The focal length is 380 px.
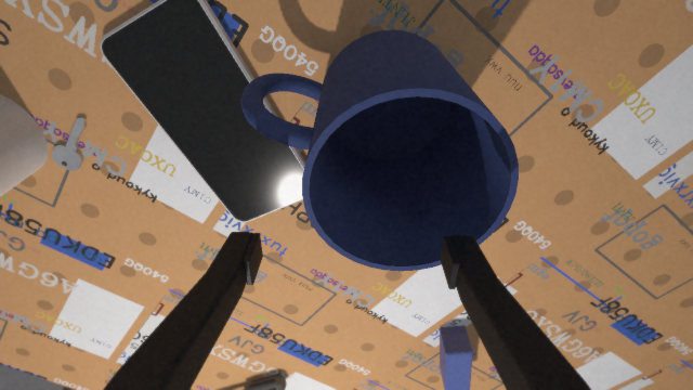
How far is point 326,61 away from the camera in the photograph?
0.771 ft

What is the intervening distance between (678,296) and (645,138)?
0.608 ft

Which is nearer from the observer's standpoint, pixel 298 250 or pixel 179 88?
pixel 179 88

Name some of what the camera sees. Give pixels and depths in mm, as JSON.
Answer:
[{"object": "mug", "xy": [394, 152], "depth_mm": 265}, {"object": "phone", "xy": [204, 104], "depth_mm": 243}, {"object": "block", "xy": [455, 358], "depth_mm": 351}, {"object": "key", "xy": [70, 148], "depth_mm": 268}]

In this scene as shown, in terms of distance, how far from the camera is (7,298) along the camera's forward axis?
1.181 feet

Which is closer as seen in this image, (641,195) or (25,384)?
(641,195)

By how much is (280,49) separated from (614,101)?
21.8 centimetres

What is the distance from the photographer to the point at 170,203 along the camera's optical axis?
0.296m

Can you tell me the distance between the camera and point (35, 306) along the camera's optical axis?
0.365 meters

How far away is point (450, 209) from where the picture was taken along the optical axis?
19.7 centimetres

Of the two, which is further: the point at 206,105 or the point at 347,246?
the point at 206,105

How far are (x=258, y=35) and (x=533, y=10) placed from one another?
162 mm

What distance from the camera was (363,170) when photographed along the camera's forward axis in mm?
249

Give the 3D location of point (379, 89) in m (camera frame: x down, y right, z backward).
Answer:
(-0.039, 0.012, -0.138)

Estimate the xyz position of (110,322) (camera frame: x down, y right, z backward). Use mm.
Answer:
(127, -236, -377)

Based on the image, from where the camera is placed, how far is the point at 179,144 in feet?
0.849

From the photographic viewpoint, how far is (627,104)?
0.248 meters

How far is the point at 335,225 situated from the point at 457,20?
0.143 m
